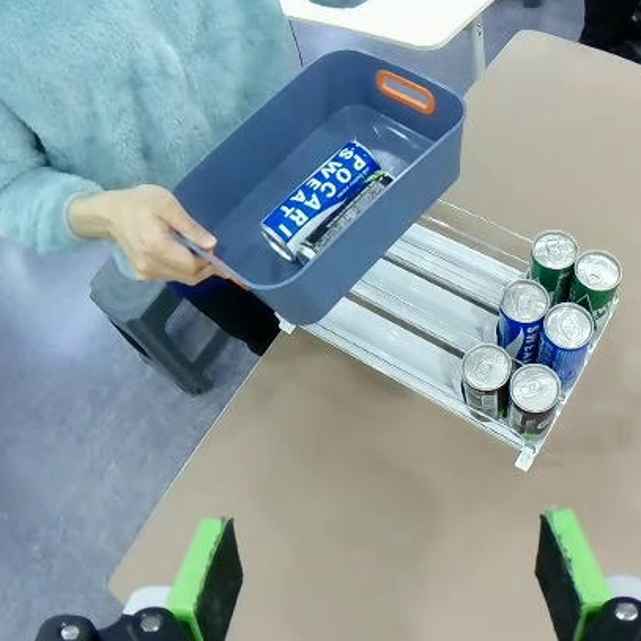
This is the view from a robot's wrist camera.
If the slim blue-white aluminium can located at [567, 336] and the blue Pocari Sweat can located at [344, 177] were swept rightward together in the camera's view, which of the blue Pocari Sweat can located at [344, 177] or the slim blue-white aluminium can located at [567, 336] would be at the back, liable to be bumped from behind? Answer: the blue Pocari Sweat can
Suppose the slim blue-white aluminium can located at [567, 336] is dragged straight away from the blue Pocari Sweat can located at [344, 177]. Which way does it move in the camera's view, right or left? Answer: right
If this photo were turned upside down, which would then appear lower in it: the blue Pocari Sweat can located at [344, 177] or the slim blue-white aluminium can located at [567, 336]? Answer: the blue Pocari Sweat can
